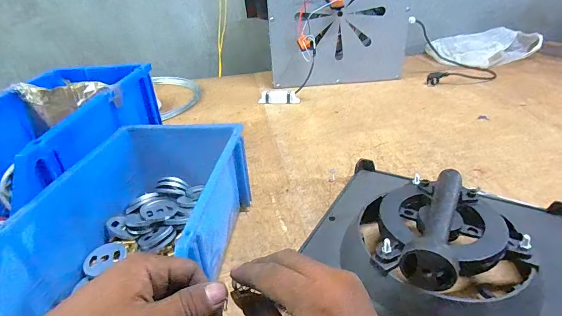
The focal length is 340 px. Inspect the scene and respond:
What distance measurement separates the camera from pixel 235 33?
46.71 inches

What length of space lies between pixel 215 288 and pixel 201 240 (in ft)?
0.297

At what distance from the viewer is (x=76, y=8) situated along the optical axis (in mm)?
1139

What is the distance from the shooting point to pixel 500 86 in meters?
0.966

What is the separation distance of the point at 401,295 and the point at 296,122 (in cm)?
53.2

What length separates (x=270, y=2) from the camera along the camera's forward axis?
935 mm

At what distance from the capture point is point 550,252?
39.9 cm

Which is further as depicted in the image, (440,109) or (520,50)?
(520,50)

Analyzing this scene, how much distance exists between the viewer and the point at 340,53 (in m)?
1.015

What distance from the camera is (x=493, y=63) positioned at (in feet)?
3.559

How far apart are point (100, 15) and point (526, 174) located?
130.8cm

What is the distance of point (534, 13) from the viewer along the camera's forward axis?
4.357ft

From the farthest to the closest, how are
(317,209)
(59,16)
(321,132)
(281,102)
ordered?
1. (59,16)
2. (281,102)
3. (321,132)
4. (317,209)

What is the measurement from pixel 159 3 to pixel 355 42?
0.686m

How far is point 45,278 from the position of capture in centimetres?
36.4

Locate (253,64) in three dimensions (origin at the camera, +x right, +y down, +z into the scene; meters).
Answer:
(-0.103, -0.350, 1.262)

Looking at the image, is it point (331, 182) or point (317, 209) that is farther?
point (331, 182)

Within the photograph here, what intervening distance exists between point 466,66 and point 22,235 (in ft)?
4.008

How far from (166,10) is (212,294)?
117.0 centimetres

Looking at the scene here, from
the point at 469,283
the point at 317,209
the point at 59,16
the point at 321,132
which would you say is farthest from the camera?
the point at 59,16

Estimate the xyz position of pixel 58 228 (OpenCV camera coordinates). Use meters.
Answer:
(-0.256, 0.081, 0.387)

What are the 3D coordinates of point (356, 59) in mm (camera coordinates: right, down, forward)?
(231, -302, 1030)

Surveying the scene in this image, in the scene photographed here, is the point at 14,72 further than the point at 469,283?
Yes
